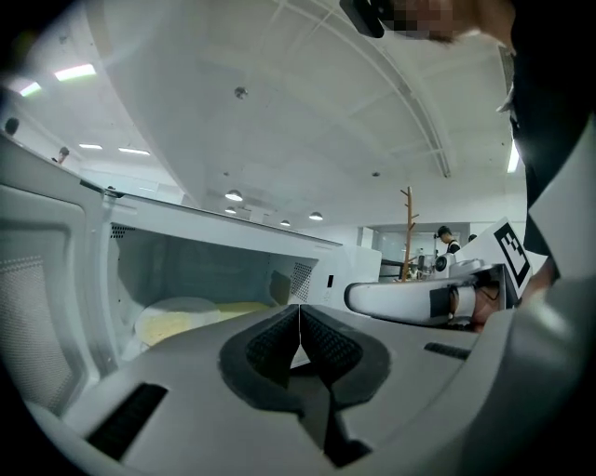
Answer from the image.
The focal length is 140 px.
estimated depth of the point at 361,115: 2.01 m
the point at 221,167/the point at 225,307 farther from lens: the point at 221,167
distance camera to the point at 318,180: 4.45 m
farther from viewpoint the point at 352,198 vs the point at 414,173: the point at 352,198
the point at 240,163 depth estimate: 3.76 m
